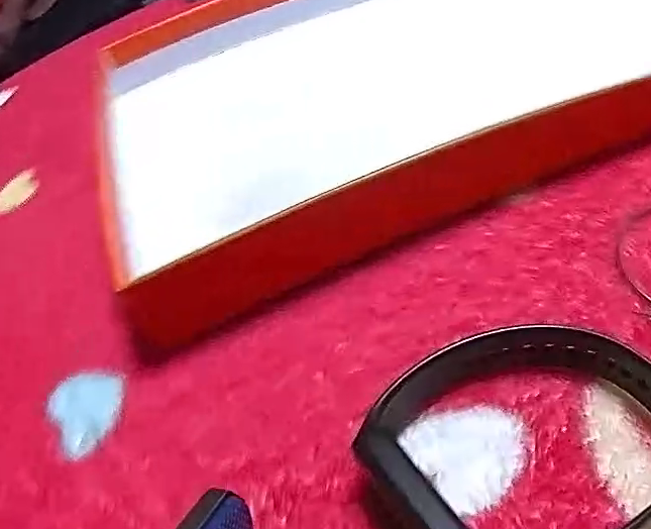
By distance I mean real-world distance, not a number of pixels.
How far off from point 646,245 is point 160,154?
20.2 cm

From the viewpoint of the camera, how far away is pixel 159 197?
0.247m

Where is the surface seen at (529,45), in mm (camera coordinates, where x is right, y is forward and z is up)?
(90, 267, 104)

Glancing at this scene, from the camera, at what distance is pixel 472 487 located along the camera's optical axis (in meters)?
0.139

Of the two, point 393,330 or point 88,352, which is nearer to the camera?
point 393,330

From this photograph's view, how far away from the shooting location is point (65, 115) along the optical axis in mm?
337

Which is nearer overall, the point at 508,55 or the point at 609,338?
the point at 609,338

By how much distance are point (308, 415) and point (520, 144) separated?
10.5 centimetres

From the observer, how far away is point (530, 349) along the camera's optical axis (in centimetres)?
15.4

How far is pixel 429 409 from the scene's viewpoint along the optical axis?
15.7 cm

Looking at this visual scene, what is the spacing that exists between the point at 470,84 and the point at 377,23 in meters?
0.084

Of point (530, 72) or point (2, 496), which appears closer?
point (2, 496)

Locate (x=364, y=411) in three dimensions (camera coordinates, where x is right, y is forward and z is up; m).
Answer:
(0.010, 0.161, -0.038)

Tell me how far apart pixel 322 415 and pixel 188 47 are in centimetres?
23.1

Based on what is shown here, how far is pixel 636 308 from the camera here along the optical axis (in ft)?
0.526

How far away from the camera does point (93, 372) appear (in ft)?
0.644

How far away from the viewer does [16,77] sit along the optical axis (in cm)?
41.9

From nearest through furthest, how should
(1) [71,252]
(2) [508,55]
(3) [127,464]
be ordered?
(3) [127,464] → (1) [71,252] → (2) [508,55]

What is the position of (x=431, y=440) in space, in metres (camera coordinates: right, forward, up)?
(0.026, 0.150, -0.044)

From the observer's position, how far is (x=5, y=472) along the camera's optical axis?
0.585ft

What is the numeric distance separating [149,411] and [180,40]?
21.0cm

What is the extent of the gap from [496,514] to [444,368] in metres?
0.038

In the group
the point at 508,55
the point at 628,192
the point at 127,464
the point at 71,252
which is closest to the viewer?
the point at 127,464
